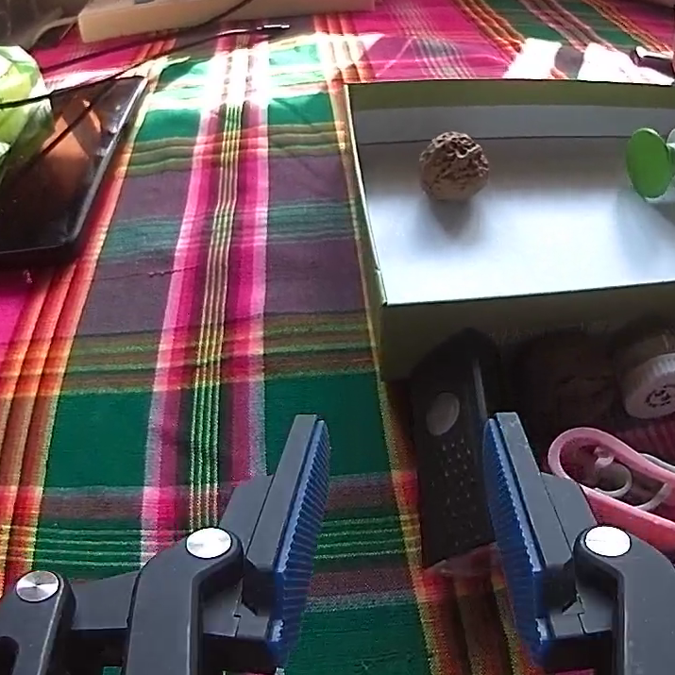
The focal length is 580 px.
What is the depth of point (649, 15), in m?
0.502
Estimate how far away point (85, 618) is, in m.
0.062
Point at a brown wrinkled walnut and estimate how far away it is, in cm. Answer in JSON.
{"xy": [454, 162], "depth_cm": 23.6}
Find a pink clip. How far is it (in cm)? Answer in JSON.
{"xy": [585, 452], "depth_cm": 15.6}
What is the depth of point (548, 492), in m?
0.089
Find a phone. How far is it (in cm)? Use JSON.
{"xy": [29, 214], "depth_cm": 23.2}
